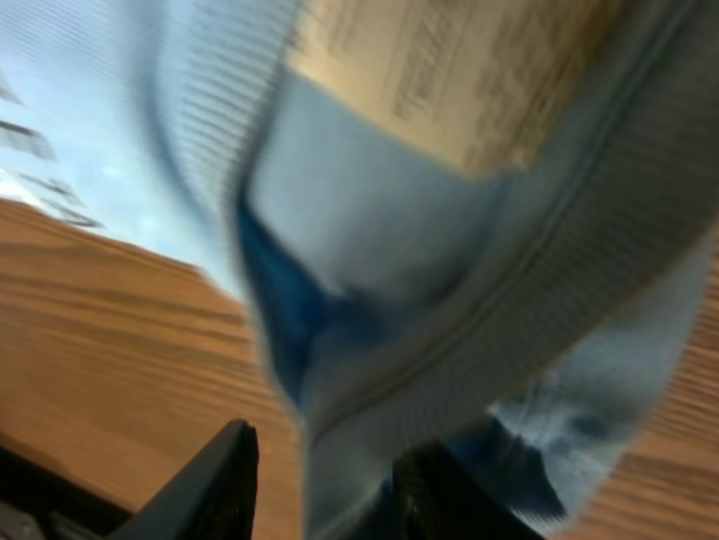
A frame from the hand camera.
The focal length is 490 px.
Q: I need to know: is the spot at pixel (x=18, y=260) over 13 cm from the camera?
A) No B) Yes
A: B) Yes
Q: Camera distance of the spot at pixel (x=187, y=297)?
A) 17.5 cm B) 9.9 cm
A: A) 17.5 cm
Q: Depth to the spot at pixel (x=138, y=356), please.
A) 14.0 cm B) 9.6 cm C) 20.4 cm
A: C) 20.4 cm
